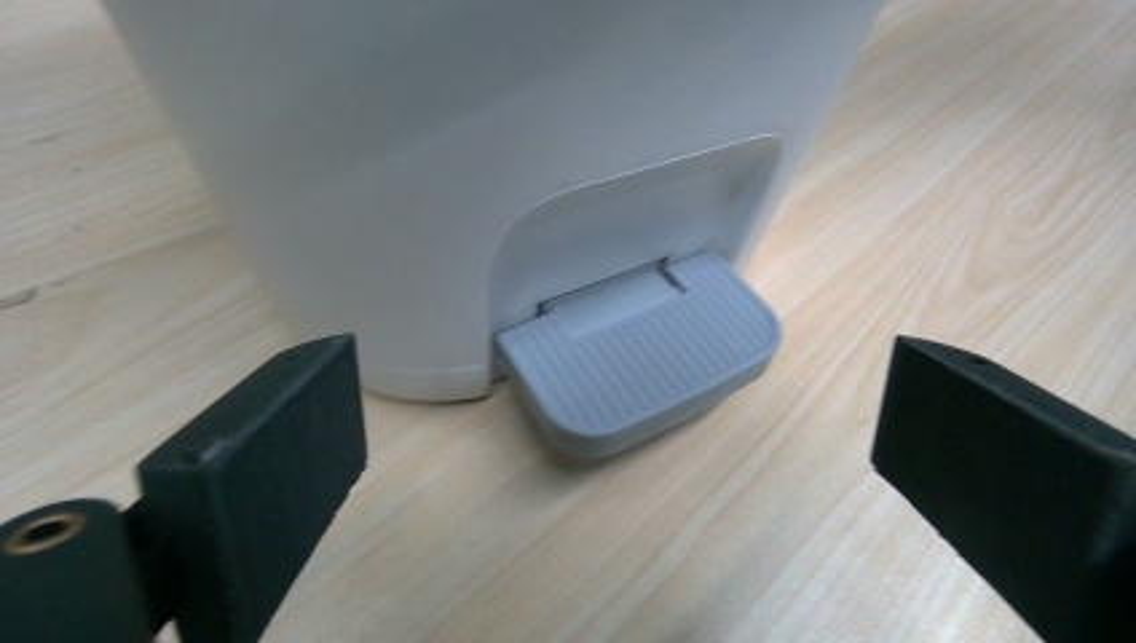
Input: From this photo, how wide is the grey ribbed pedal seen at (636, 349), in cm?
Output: That'd be about 4.3 cm.
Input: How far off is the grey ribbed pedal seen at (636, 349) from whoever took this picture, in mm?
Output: Approximately 146 mm.
